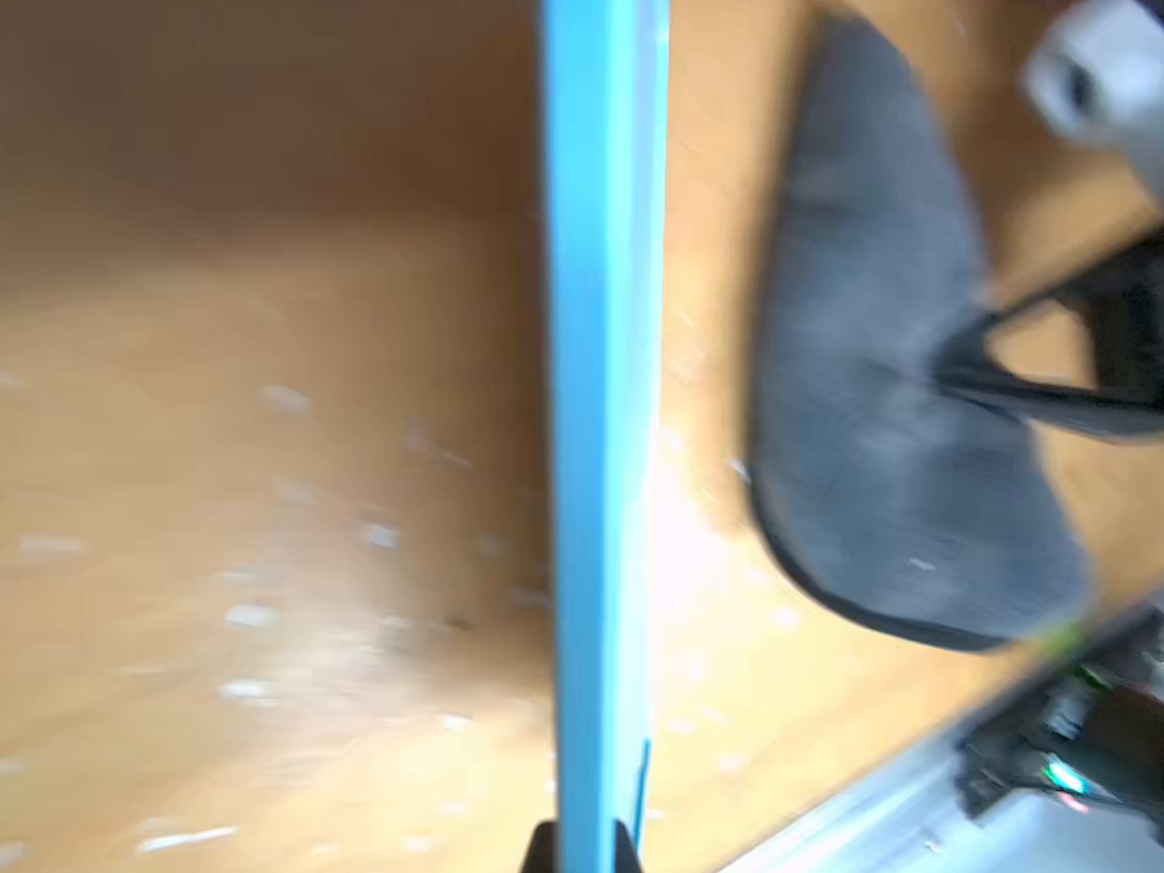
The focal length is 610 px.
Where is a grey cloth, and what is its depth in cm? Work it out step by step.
Location: (913, 520)
Opposite edges: (794, 139), (957, 648)
Size in pixels = √((957 − 794)² + (648 − 139)²) = 534 px
True size ≈ 19.6 cm
Depth = focal length × true size / size in pixels = 610 × 19.6 / 534 = 22.4 cm
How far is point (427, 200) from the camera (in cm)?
19.6
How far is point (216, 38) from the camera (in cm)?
16.5
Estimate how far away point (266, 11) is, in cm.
16.8
